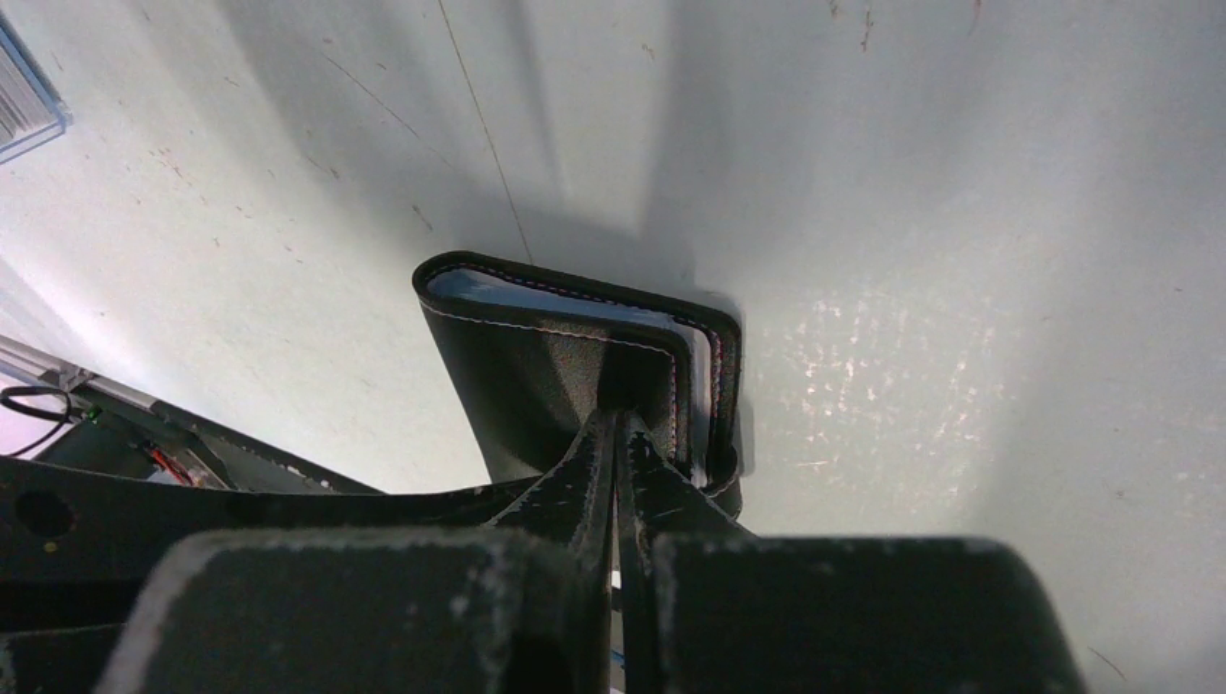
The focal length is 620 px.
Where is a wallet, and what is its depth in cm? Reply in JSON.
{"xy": [564, 346], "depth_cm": 14.1}
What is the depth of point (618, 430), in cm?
12.9
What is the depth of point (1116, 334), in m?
0.10
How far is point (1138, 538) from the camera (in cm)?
12.2
